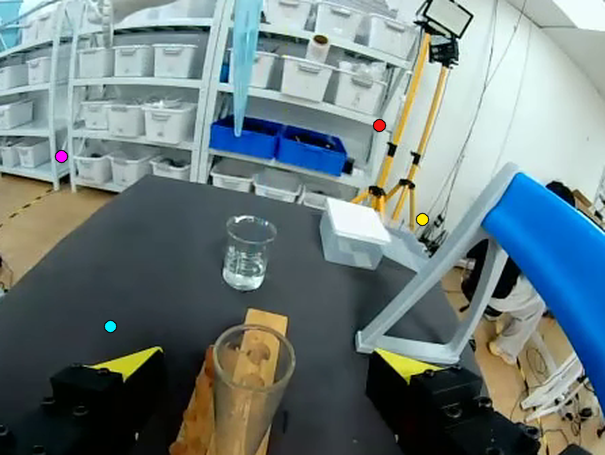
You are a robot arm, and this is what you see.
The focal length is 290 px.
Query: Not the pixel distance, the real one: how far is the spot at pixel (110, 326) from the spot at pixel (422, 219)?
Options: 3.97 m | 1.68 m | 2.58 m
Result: 2.58 m
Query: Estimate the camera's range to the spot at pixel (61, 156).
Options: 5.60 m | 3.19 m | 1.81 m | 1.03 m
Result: 1.81 m
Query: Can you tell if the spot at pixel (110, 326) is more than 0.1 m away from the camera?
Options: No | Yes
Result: Yes
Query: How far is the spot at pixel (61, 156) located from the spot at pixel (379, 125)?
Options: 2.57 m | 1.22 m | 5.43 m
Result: 2.57 m
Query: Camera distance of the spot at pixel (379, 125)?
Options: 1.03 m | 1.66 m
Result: 1.66 m
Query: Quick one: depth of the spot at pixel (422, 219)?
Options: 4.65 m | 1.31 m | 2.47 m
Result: 2.47 m
